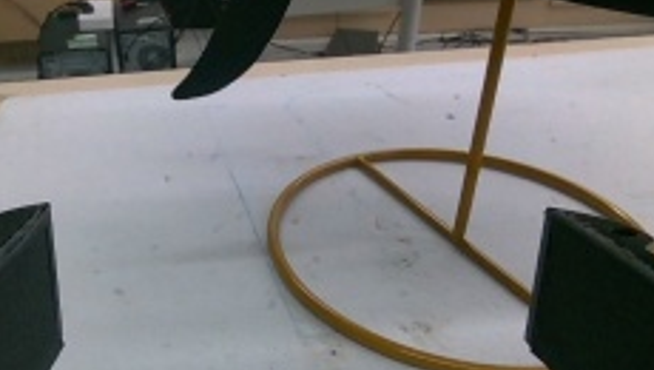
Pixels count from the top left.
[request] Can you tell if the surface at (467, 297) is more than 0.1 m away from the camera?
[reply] Yes.
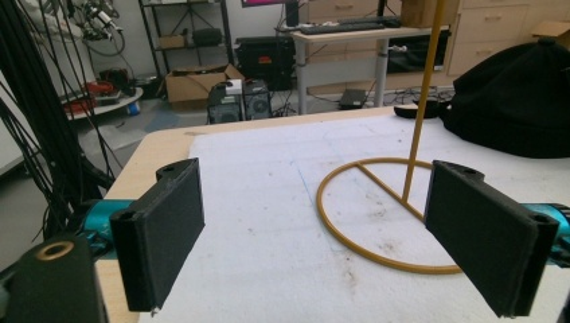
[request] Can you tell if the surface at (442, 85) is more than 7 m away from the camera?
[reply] No.
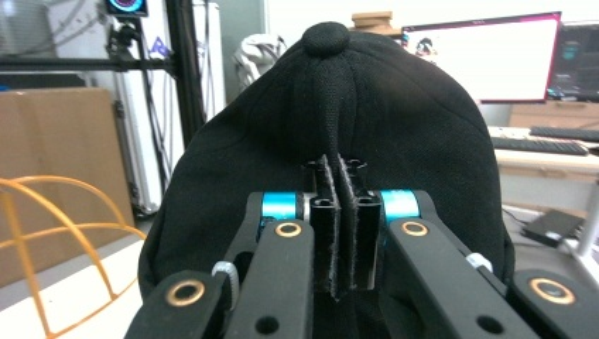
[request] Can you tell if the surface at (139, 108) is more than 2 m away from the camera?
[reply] No.
